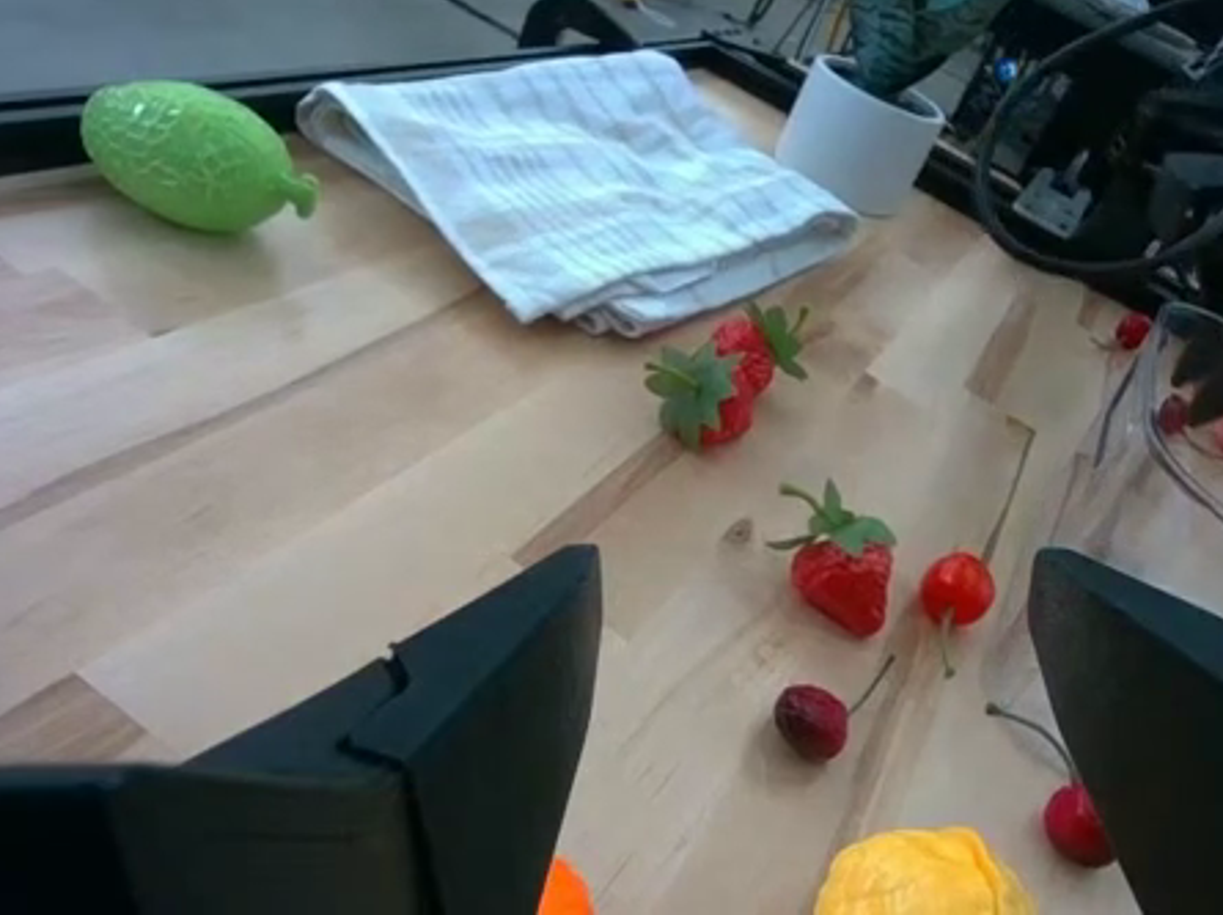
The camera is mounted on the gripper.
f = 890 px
Operator: Taking horizontal pixel position as a number rising toward the right, does the yellow fruit seen at <916, 872> score higher than the lime-green fruit seen at <191, 155>?
Robot: yes
Operator: To bring the camera into contact with one of the lime-green fruit seen at <191, 155> or the yellow fruit seen at <916, 872>, which needs less travel?
Robot: the yellow fruit
Operator: Taking the top-left corner as the origin, which would have the maximum y pixel coordinate, the lime-green fruit seen at <191, 155> or the yellow fruit seen at <916, 872>?
Robot: the yellow fruit
Operator: If you crop this photo a little at a time from the bottom edge, which of the lime-green fruit seen at <191, 155> or the yellow fruit seen at <916, 872> gets cut off first?
Robot: the yellow fruit
Operator: If the yellow fruit seen at <916, 872> were turned to face toward the lime-green fruit seen at <191, 155>, which way would it face in the image, left or right?
Robot: left
Operator: If an editor dragged the two together until they overlapped, respecting occlusion by depth, which of the lime-green fruit seen at <191, 155> or the yellow fruit seen at <916, 872> would get covered?
Robot: the lime-green fruit
